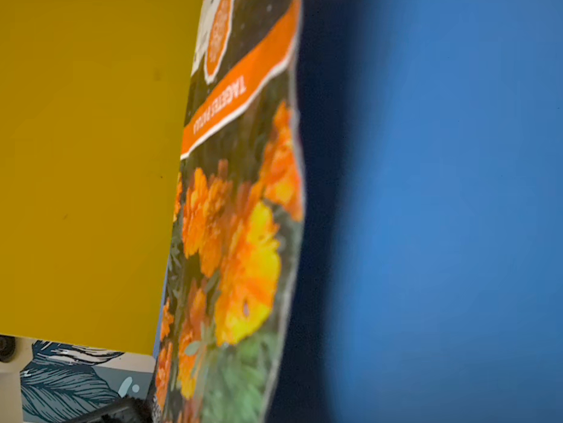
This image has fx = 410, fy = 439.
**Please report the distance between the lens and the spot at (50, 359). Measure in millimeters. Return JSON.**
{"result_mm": 458}

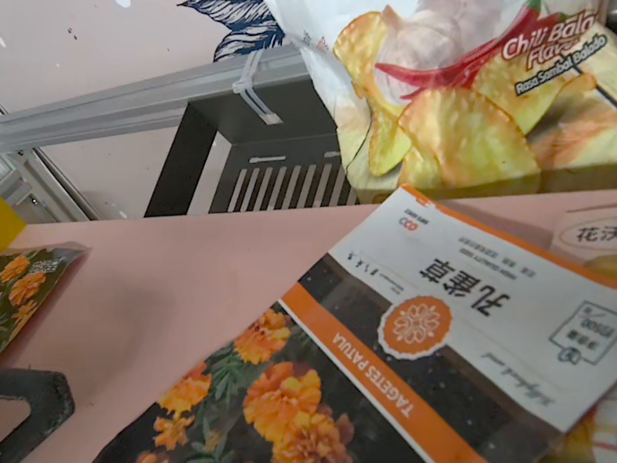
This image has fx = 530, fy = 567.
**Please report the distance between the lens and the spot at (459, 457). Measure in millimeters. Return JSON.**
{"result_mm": 135}

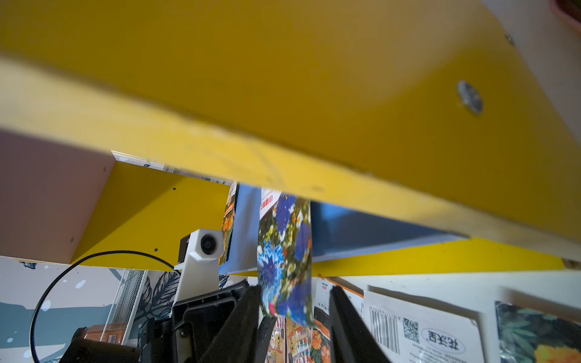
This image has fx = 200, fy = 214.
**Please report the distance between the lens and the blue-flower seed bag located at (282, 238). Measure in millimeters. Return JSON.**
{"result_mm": 145}

